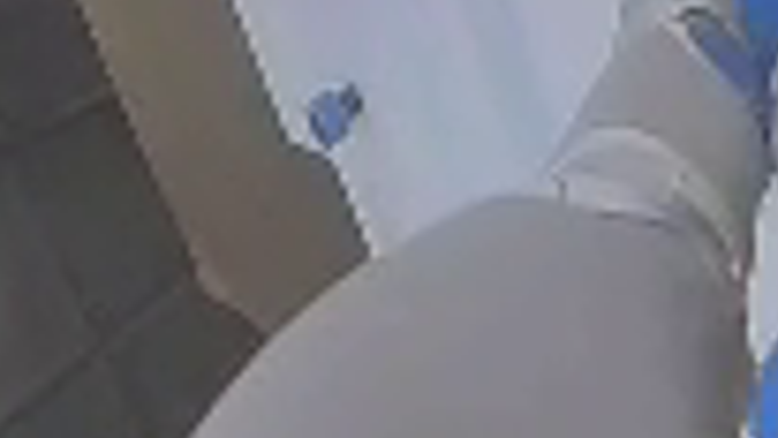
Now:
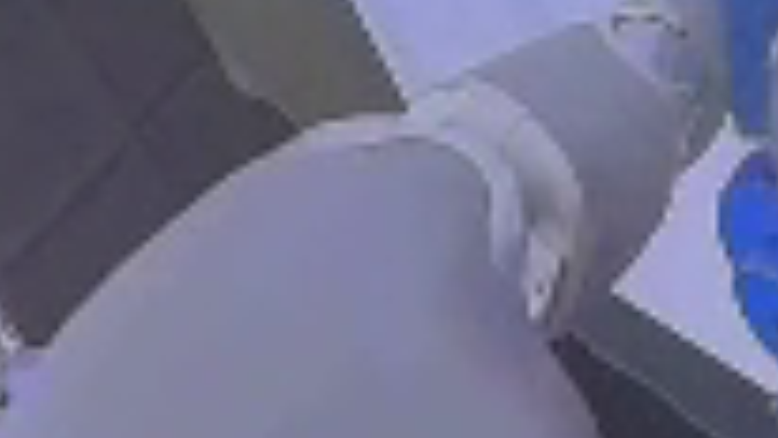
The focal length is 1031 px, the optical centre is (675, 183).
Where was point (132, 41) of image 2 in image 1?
[108, 251]
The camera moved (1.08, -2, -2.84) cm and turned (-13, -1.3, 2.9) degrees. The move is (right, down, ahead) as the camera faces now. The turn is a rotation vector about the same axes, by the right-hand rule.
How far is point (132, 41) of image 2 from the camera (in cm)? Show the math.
Match in image 1: (108, 251)
Lens distortion: too large to triangulate
Depth by eye ≈ 116.3 cm
